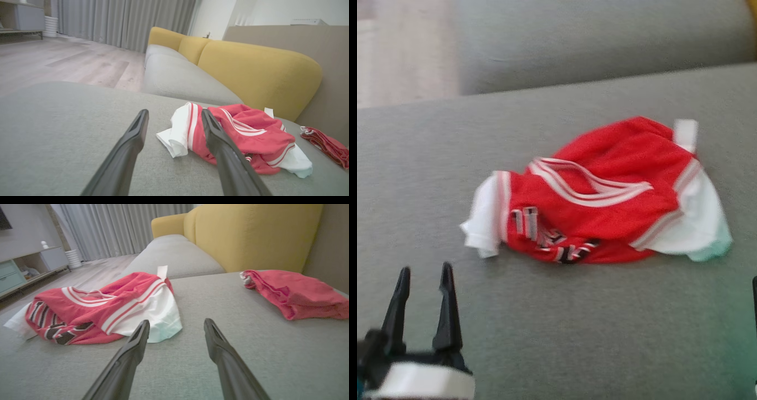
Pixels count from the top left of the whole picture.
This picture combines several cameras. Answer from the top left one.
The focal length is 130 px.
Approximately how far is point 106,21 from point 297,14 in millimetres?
3527

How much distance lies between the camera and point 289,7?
116.9 centimetres

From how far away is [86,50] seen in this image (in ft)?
7.31

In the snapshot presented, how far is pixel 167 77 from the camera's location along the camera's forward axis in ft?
2.44

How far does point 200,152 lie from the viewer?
22.5cm

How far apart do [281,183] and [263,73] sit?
2.254 ft

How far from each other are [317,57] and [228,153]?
111.4 cm

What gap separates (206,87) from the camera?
0.75m

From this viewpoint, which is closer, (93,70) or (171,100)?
(171,100)

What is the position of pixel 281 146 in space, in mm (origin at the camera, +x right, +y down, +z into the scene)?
(203, 81, 245)

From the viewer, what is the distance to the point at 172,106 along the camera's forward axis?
1.281 ft

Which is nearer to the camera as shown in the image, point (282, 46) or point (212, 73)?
point (282, 46)

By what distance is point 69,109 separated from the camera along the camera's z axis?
26.9cm

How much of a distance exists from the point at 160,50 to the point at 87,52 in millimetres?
1242

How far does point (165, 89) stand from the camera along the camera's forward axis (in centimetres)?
63.3

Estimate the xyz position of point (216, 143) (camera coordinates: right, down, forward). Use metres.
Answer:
(0.025, 0.023, 0.078)

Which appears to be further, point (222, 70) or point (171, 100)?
point (222, 70)
